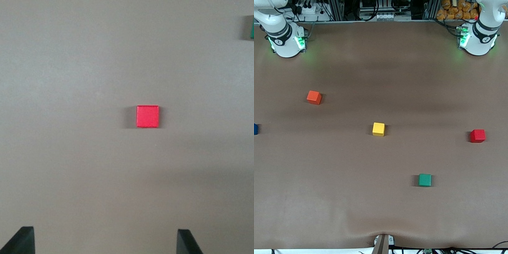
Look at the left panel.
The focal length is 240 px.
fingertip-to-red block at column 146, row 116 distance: 0.423m
